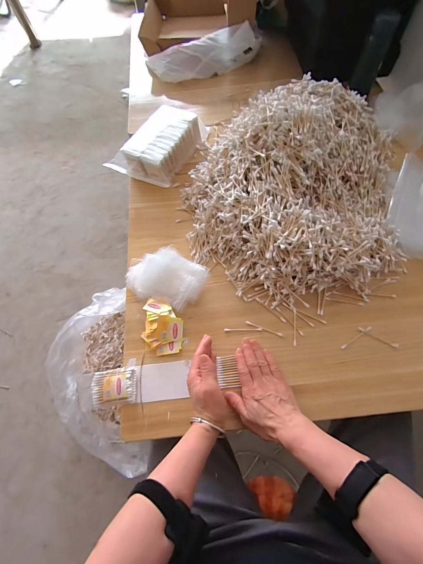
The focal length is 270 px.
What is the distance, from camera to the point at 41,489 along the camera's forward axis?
2.830 feet

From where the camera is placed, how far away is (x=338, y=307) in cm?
50.3

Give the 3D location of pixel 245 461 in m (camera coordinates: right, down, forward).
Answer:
(0.101, 0.540, 0.822)

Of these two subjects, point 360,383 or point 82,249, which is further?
point 82,249

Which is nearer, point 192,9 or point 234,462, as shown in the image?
point 234,462

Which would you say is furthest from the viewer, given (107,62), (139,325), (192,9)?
(107,62)

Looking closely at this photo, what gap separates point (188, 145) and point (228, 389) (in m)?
0.56

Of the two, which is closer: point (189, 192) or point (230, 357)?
point (230, 357)

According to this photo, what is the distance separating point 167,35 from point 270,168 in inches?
33.56

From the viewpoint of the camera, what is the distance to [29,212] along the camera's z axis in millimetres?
1342

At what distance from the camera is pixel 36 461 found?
0.89 m

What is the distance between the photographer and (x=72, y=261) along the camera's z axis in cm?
116.8

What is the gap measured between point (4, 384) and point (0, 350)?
0.432 ft

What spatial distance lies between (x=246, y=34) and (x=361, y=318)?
0.84 meters

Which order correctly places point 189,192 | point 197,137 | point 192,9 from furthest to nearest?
point 192,9 → point 197,137 → point 189,192

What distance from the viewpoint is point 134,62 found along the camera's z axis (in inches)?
34.80

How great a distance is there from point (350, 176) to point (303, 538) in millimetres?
617

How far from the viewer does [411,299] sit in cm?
49.1

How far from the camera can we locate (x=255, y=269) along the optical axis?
53.0 cm

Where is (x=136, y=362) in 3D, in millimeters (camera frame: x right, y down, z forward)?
(-135, 145, 495)

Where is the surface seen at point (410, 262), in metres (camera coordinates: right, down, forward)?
(0.368, -0.037, 0.506)

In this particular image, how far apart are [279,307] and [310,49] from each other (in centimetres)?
72.5

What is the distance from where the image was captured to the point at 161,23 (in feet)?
3.25
